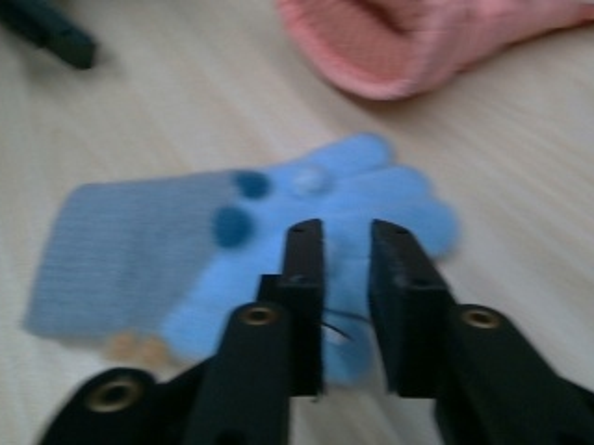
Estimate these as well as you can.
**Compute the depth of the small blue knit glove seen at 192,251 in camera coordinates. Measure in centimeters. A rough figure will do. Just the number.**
14

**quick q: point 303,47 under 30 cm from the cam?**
Yes

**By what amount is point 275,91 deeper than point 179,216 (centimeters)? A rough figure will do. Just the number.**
4

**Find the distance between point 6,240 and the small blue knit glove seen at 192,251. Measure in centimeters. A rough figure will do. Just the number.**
8

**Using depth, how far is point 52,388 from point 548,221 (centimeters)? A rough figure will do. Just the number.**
17

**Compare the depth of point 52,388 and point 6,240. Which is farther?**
point 6,240

